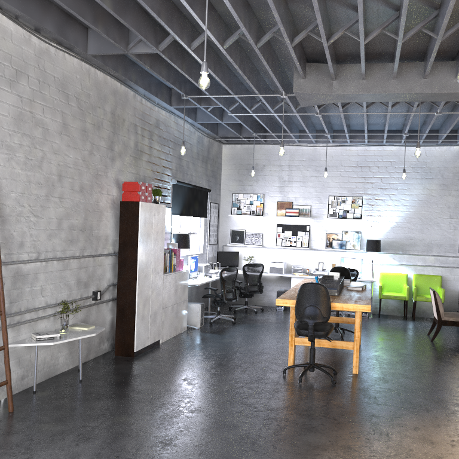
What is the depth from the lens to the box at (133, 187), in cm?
704.8
